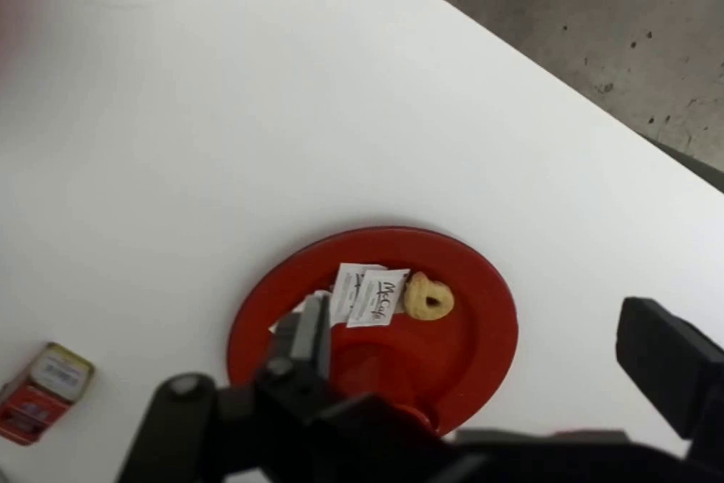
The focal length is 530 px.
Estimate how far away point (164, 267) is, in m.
0.419
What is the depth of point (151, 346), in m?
0.453
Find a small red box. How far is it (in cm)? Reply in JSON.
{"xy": [37, 395], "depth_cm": 41.4}
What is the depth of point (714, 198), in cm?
45.3
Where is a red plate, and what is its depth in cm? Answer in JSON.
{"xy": [496, 315], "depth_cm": 47.6}
